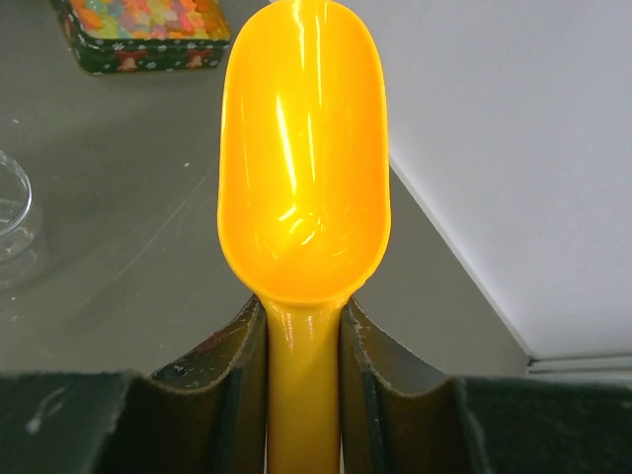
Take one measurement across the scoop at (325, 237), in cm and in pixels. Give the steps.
True size ≈ 5.6 cm
Endpoints: (219, 237), (387, 237)
Size in the image = 387 - 219 = 168 px
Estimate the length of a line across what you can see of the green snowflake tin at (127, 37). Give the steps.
True size ≈ 17.6 cm
Endpoints: (66, 37), (229, 37)
Size in the image = 229 - 66 = 163 px
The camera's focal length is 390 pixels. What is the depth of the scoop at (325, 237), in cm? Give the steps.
Depth = focal length × true size / size in the image = 390 × 5.6 / 168 = 13.0 cm
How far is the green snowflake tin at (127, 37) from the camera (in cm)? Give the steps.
Depth = focal length × true size / size in the image = 390 × 17.6 / 163 = 42.1 cm
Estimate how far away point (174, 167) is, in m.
0.436
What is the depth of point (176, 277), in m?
0.399
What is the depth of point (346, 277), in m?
0.120
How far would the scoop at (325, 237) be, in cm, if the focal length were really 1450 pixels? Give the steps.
Depth = focal length × true size / size in the image = 1450 × 5.6 / 168 = 48.3 cm
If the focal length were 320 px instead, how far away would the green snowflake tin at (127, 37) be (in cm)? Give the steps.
Depth = focal length × true size / size in the image = 320 × 17.6 / 163 = 34.6 cm
